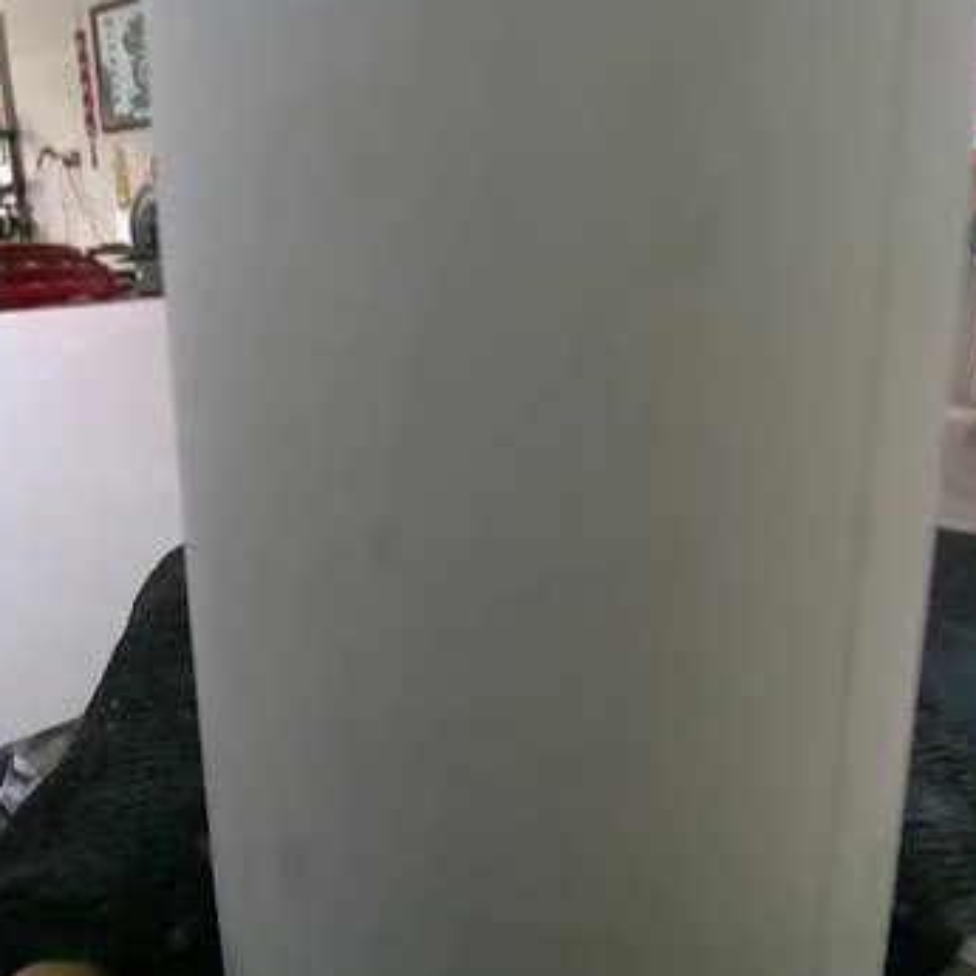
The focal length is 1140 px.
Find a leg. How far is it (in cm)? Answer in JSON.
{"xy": [564, 533], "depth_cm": 5.6}
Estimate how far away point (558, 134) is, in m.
0.05
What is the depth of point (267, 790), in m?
0.06
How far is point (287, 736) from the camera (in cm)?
6.1
